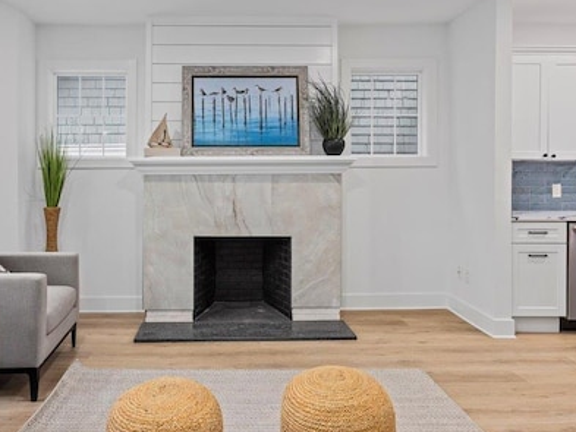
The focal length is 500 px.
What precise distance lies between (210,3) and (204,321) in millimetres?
2665

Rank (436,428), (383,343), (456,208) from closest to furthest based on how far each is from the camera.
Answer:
(436,428) < (383,343) < (456,208)

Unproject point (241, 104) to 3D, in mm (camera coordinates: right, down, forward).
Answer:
(-426, -998, 4372)

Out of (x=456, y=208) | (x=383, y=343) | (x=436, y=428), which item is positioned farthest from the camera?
(x=456, y=208)

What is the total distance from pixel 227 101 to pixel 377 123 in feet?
4.91

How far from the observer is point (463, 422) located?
2.67 meters

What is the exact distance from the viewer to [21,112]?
4.11 m

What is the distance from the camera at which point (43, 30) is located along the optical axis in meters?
4.32

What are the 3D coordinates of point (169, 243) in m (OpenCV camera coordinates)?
(-1.02, 0.24, 4.17)

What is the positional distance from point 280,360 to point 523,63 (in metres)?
3.22

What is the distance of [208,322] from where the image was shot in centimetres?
418

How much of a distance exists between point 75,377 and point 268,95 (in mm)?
2753

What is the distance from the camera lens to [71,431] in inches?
93.1

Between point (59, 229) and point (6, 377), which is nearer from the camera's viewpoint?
point (6, 377)

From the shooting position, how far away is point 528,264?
4235mm

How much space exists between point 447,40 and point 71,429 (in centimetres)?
446

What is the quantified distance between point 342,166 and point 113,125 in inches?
85.8

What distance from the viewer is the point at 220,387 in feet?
9.71

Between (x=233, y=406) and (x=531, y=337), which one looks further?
(x=531, y=337)

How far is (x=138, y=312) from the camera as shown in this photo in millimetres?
4543

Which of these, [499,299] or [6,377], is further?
[499,299]

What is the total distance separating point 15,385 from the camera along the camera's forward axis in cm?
287

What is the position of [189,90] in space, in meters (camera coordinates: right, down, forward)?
(-0.88, -1.13, 4.31)
